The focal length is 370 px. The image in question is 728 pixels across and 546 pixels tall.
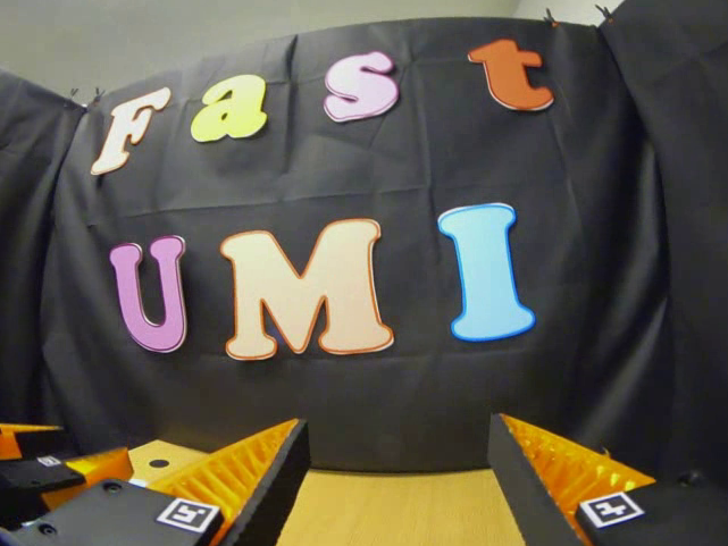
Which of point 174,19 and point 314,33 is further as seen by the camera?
point 174,19

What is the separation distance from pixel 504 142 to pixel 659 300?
599 millimetres

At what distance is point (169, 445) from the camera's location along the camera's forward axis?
0.82 meters

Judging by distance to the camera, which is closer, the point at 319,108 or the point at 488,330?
the point at 488,330

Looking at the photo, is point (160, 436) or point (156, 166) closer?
point (160, 436)

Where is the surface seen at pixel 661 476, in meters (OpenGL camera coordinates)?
(0.768, -0.640, -0.576)

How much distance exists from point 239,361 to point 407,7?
271.2cm

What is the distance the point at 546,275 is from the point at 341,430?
0.59 m

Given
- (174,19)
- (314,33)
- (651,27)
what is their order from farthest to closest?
(174,19) > (314,33) > (651,27)

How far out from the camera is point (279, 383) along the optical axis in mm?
763

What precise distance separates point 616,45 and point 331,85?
0.89m

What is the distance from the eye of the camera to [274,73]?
92.5cm

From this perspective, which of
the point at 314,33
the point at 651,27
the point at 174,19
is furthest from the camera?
the point at 174,19

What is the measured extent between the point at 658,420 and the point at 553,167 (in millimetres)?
807

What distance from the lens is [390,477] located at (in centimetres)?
71.0

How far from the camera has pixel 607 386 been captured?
0.70 m

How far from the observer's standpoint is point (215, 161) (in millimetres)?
888

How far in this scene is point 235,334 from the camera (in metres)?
0.79

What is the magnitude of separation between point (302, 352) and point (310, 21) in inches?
104.83

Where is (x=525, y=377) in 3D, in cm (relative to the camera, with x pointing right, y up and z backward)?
(34.1, -25.9, -70.1)

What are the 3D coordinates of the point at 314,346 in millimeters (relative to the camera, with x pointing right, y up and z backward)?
(-110, -181, -770)

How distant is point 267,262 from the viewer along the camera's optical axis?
80.8cm

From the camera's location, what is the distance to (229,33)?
6.890 ft
